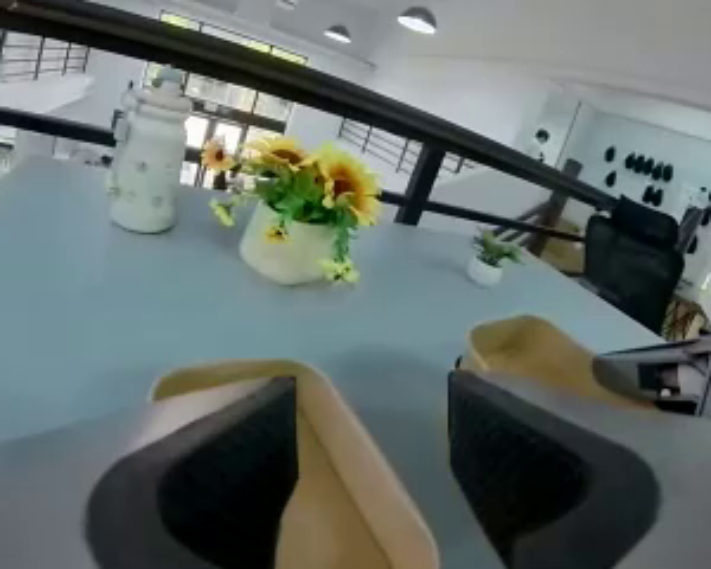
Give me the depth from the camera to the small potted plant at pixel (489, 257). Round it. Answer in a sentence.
That's 0.62 meters.
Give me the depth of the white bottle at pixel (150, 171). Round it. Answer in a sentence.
That's 0.36 meters.
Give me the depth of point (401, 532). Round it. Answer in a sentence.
That's 0.18 meters.
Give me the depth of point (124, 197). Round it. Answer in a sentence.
That's 0.37 meters.
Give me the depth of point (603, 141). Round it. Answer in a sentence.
That's 4.25 meters.
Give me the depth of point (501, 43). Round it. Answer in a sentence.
That's 3.89 meters.
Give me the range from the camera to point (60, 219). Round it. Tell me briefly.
About 0.35 meters.
